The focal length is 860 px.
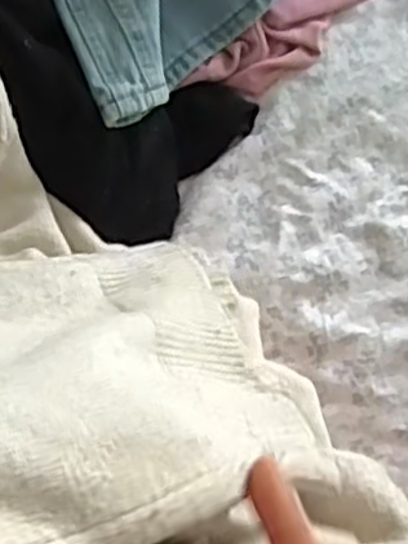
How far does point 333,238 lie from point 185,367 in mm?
212

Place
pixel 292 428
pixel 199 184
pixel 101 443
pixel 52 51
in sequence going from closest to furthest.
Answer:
1. pixel 101 443
2. pixel 292 428
3. pixel 52 51
4. pixel 199 184

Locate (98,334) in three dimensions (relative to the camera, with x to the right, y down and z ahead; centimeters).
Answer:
(-4.5, 2.7, 36.8)

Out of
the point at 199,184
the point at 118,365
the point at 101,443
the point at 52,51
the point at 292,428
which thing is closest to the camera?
the point at 101,443

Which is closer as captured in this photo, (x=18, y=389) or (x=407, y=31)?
(x=18, y=389)

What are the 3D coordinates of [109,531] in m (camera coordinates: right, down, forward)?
(-0.032, 0.087, 0.292)

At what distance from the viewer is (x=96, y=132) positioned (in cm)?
53.8

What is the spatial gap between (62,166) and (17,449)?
0.918 ft

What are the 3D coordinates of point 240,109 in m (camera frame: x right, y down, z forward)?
(0.025, -0.112, 0.590)

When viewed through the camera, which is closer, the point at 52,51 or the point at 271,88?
the point at 52,51

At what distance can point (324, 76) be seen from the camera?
1.999 ft

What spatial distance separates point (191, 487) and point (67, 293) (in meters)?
0.147

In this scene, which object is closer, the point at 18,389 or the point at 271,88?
the point at 18,389

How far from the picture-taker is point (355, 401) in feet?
1.739

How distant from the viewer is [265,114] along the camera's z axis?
59.7 cm

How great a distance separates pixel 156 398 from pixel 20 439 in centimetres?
6.3

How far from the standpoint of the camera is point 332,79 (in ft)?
2.003

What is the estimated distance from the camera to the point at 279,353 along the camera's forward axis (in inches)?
21.37

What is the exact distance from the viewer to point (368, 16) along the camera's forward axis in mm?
635

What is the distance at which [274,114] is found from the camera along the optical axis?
1.961 ft

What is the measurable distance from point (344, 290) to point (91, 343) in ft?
0.799

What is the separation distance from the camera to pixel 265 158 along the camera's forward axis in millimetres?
588

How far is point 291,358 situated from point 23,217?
18.7cm
